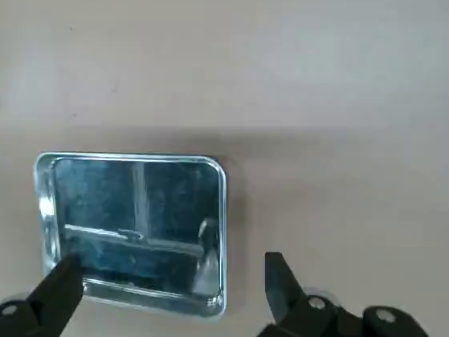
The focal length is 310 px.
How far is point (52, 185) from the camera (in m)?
0.44
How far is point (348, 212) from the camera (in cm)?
34.2
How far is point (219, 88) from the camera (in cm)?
36.2
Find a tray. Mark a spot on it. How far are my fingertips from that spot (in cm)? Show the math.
Where the fingertips would meet: pixel (175, 254), depth ≈ 15.6 cm
Tray: pixel (132, 223), depth ≈ 41.3 cm
Ahead = object depth - fingertip depth = 41.3 - 15.6 = 25.7 cm
Right of the fingertips ≈ -7.2 cm
Down from the fingertips ≈ 5.0 cm
Total distance = sqrt(ahead^2 + right^2 + down^2) = sqrt(25.7^2 + (-7.2)^2 + 5.0^2) = 27.2 cm
